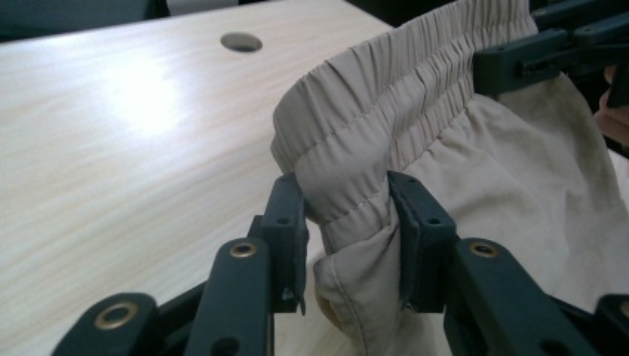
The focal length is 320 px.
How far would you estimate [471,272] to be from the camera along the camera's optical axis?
0.062 metres

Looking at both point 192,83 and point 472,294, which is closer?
point 472,294

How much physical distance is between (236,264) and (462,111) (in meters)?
0.150

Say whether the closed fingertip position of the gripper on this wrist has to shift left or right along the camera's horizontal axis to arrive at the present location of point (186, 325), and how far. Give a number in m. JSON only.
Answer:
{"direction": "left", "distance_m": 0.035}

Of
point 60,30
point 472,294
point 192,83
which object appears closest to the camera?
point 472,294

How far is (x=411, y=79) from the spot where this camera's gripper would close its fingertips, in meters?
0.067

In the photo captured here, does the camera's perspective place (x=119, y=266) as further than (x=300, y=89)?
Yes

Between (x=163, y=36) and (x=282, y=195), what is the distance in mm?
357

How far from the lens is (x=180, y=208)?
222mm

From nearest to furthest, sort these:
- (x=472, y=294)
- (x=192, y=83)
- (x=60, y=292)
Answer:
(x=472, y=294) → (x=60, y=292) → (x=192, y=83)

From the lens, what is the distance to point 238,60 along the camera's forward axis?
35.9 centimetres

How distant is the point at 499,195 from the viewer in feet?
0.475

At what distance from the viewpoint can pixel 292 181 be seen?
99mm

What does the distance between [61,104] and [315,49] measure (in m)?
0.277

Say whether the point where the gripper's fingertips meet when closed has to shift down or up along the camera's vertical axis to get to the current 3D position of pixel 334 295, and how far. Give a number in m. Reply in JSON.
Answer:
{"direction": "down", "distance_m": 0.025}

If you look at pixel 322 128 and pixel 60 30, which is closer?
pixel 322 128

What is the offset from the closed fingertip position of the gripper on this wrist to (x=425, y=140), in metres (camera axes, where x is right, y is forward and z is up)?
(0.043, 0.041, 0.026)

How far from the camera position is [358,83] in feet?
0.338

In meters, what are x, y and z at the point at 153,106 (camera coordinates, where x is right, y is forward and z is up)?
(-0.143, 0.284, 0.064)

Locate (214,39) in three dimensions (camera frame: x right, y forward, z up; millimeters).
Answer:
(-119, 379, 164)

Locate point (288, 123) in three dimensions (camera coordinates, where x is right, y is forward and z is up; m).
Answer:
(-0.008, 0.102, 0.017)

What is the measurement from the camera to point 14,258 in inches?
7.10

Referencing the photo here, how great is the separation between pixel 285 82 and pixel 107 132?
177 mm

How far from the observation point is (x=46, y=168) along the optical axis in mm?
222

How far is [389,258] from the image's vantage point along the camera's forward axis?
0.090 m

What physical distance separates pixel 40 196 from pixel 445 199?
9.61 inches

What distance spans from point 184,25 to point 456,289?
1.386 feet
